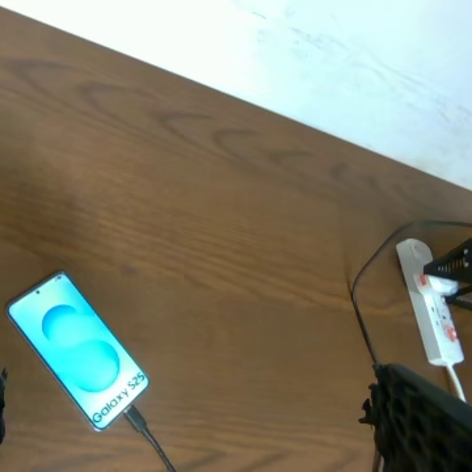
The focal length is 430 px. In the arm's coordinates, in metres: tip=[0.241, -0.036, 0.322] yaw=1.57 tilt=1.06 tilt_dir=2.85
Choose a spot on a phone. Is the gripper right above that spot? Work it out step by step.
Phone: pixel (76, 346)
Going straight down, the gripper lands at: (2, 456)
Error right in the picture ≈ 0.047 m
Error up in the picture ≈ 0.096 m
Picture right, in the arm's axes = (cos(yaw), sin(yaw)) = (cos(1.57), sin(1.57)) = (0.001, 1.000)
Picture up, in the arm's axes = (-sin(yaw), cos(yaw)) = (-1.000, 0.001)
Move = error right × picture right + error up × picture up = 0.047 × (0.001, 1.000) + 0.096 × (-1.000, 0.001) = (-0.096, 0.047) m
New position = tip + move = (0.241, -0.036) + (-0.096, 0.047) = (0.145, 0.011) m
Length of the move = √((-0.096)² + 0.047²) = 0.107 m
Lined up (within 0.02 m)? 0.107 ≥ 0.02, so no
